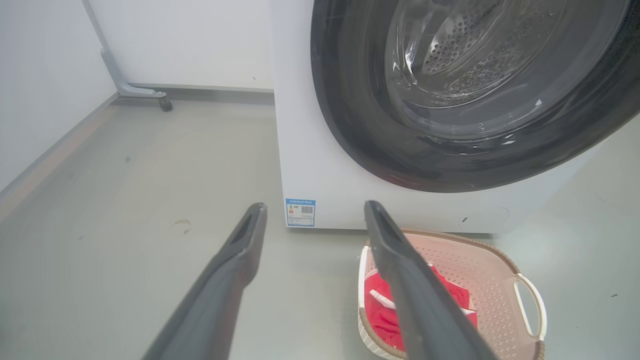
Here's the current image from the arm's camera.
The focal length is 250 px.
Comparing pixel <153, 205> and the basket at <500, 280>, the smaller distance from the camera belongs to the basket at <500, 280>.
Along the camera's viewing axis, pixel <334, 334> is 504 mm out.
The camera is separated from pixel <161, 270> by 586 mm.
